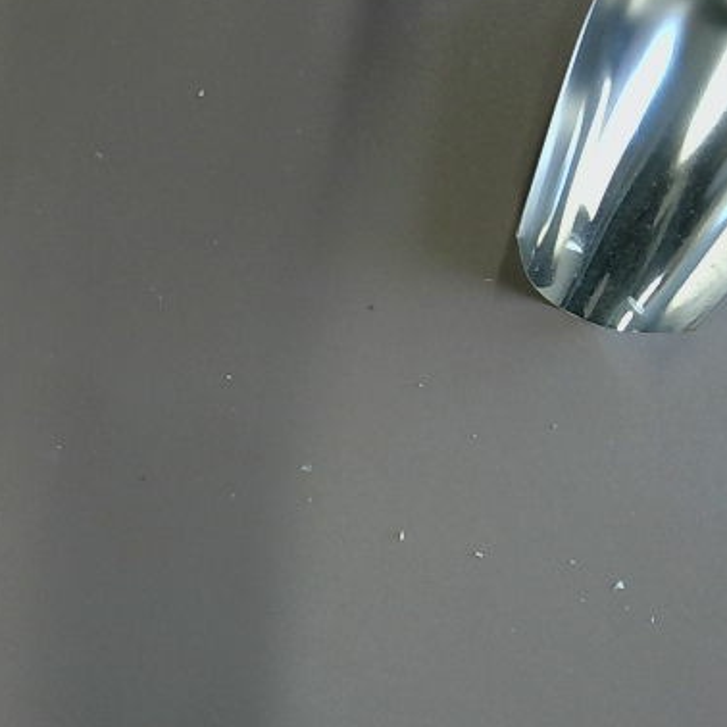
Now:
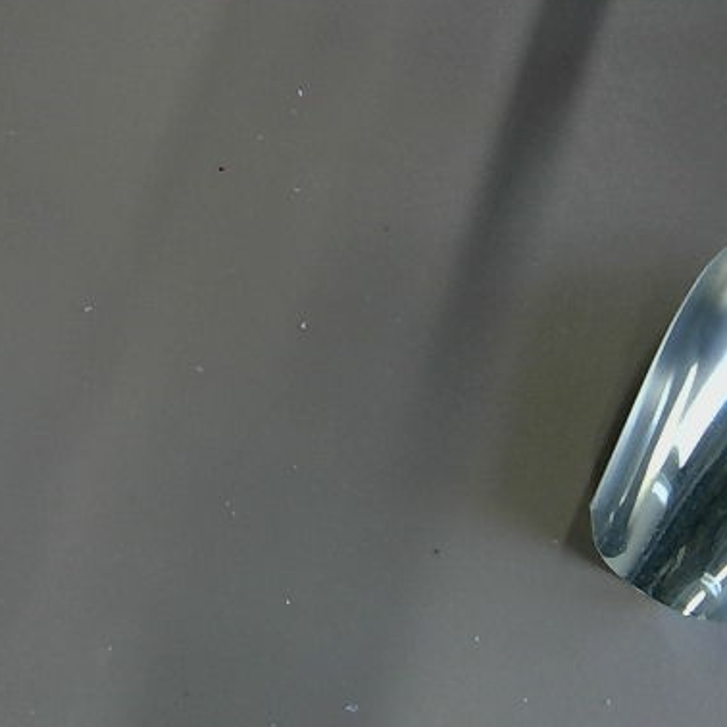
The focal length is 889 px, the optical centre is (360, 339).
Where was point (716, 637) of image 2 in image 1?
[654, 348]
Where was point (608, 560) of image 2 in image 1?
[542, 290]
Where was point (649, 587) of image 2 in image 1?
[584, 311]
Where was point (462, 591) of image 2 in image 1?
[401, 342]
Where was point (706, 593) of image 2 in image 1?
[633, 312]
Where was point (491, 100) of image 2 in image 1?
out of view
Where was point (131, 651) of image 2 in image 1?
[82, 446]
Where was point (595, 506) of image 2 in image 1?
[521, 236]
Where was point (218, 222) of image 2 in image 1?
out of view
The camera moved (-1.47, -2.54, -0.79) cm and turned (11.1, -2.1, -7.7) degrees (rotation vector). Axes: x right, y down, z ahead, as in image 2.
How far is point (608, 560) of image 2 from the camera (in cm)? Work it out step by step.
Same point in image 1: (542, 290)
Lens distortion: small
Without the rotation = (542, 290) rotated by (-11.1, 2.1, 7.7) degrees = (572, 491)
Shift in y = 491 − 560 = -69 px
Pixels from centre = 491 − 339 = 152 px
Depth = (focal length × move down − pixels from centre × move ahead) / shift = (889 × (-2.54) − 152 × (-0.79)) / (-69) = (-2258.06 − (-120.08)) / (-69) = -2137.98 / (-69) = 31.0 cm
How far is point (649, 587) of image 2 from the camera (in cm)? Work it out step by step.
Same point in image 1: (584, 311)
Lens distortion: small
Without the rotation = (584, 311) rotated by (-11.1, 2.1, 7.7) degrees = (613, 518)
Shift in y = 518 − 587 = -69 px
Pixels from centre = 518 − 339 = 179 px
Depth = (focal length × move down − pixels from centre × move ahead) / shift = (889 × (-2.54) − 179 × (-0.79)) / (-69) = (-2258.06 − (-141.41)) / (-69) = -2116.65 / (-69) = 30.7 cm
